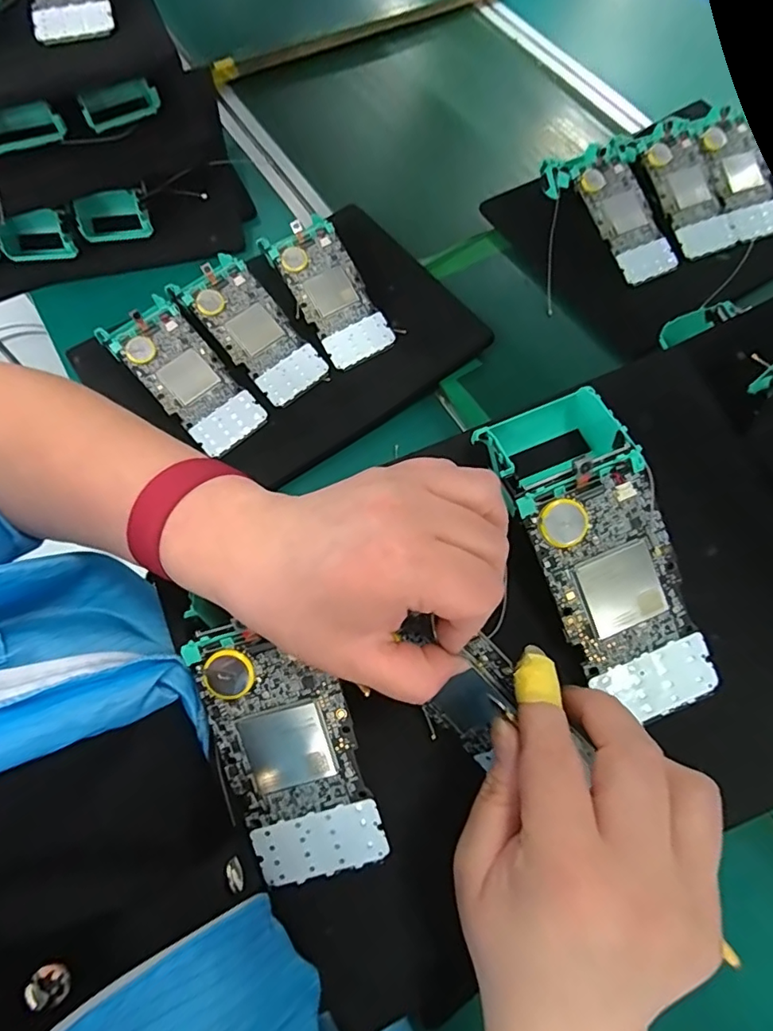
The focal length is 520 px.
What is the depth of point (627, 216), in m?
0.536
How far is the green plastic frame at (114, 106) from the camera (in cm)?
49.1
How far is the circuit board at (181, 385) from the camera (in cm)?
47.2
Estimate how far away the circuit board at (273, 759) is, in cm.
25.8
